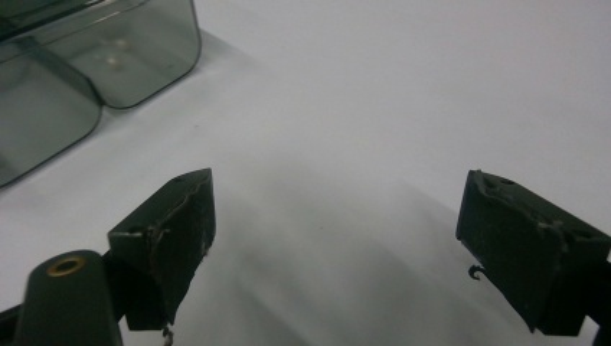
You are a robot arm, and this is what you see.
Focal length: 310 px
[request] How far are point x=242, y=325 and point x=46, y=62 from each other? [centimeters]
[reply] Straight line: 11.7 cm.
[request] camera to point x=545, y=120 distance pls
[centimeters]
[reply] I'd say 16.8 cm.
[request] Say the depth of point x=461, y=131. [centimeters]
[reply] About 15.9 cm.
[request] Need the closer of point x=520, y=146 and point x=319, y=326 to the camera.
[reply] The closer one is point x=319, y=326.
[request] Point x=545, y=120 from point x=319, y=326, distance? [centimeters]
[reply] It comes to 16.2 cm.
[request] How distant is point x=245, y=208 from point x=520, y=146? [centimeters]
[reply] It comes to 13.8 cm.
